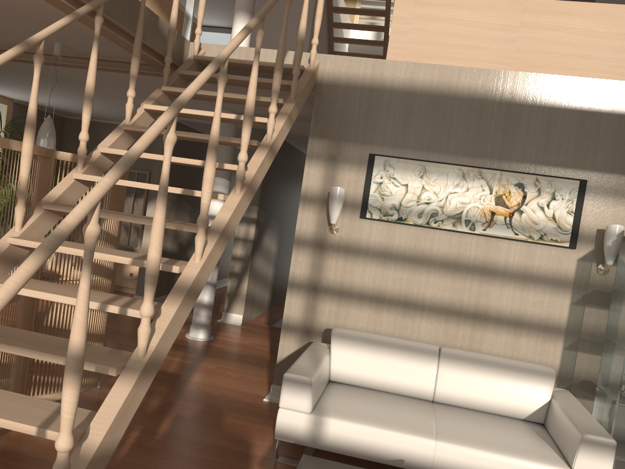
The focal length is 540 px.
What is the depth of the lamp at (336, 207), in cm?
404.4
